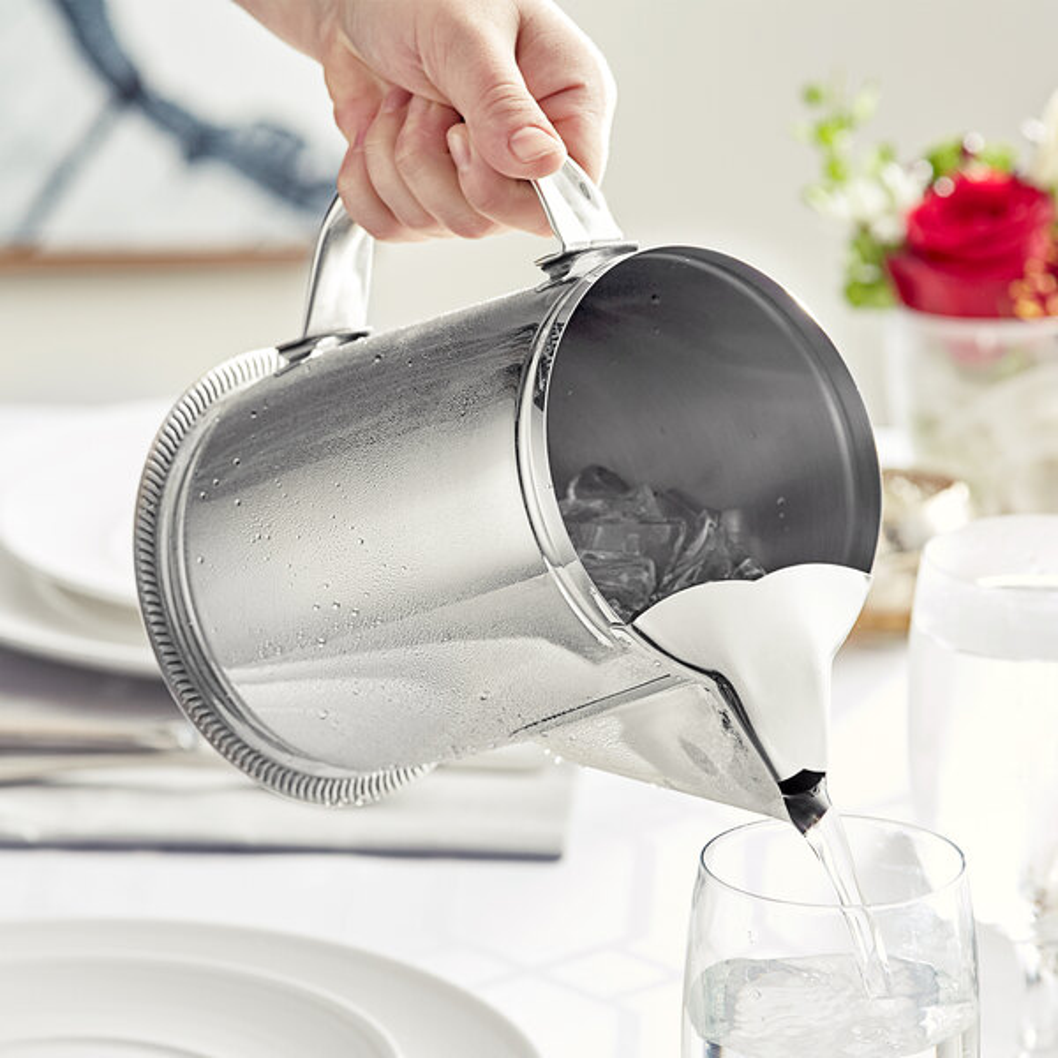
The straight-line distance between the stainless steel pitcher at x=454, y=529 and the pitcher handle at x=355, y=249 is 16.2 cm.
The camera sees the stainless steel pitcher at x=454, y=529 at a depth of 65.2 cm.
